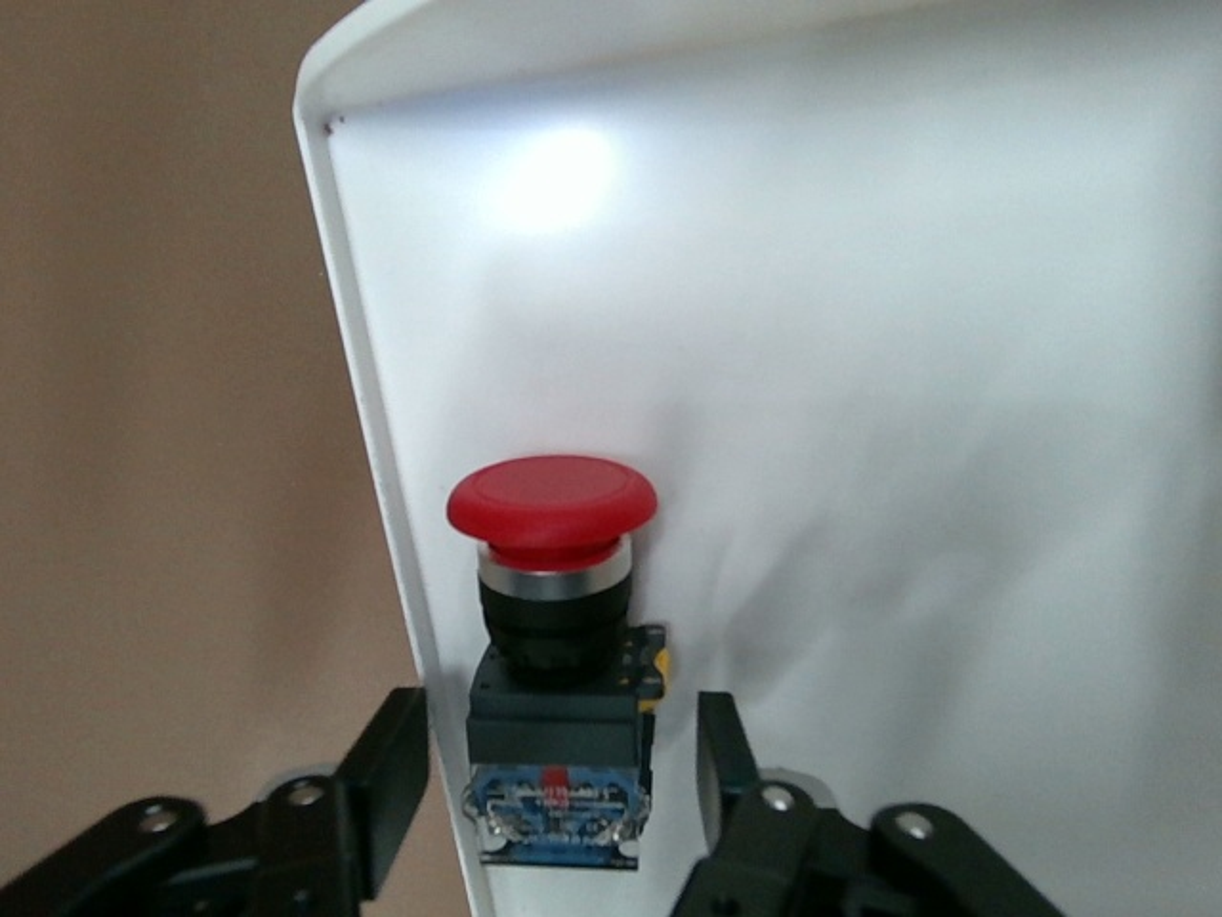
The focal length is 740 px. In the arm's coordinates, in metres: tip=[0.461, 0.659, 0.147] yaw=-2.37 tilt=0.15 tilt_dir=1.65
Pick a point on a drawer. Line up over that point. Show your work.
Drawer: pixel (860, 383)
Where the gripper would land: (567, 730)
Gap right in the image ≈ 0.059 m
Gap up in the image ≈ 0.076 m
Image right, in the arm's axes = (cos(yaw), sin(yaw)) = (cos(-2.37), sin(-2.37)) = (-0.717, -0.697)
Image up, in the arm's axes = (-sin(yaw), cos(yaw)) = (0.697, -0.717)
Move = gap right * image right + gap up * image up = 0.059 * (-0.717, -0.697) + 0.076 * (0.697, -0.717) = (0.011, -0.096) m
New position = tip + move = (0.461, 0.659) + (0.011, -0.096) = (0.472, 0.563) m
Length of the move = sqrt(0.011^2 + (-0.096)^2) = 0.097 m
Lined up before the move (within 0.02 m)? 0.097 >= 0.02, so no
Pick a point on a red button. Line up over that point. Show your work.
Red button: pixel (554, 640)
Where the gripper would land: (567, 730)
Gap right in the image ≈ 0.000 m
Gap up in the image ≈ 0.029 m
Image right, in the arm's axes = (cos(yaw), sin(yaw)) = (cos(-2.37), sin(-2.37)) = (-0.717, -0.697)
Image up, in the arm's axes = (-sin(yaw), cos(yaw)) = (0.697, -0.717)
Move = gap right * image right + gap up * image up = 0.000 * (-0.717, -0.697) + 0.029 * (0.697, -0.717) = (0.020, -0.021) m
New position = tip + move = (0.461, 0.659) + (0.020, -0.021) = (0.481, 0.638) m
Length of the move = sqrt(0.020^2 + (-0.021)^2) = 0.029 m
Lined up before the move (within 0.02 m)? 0.029 >= 0.02, so no
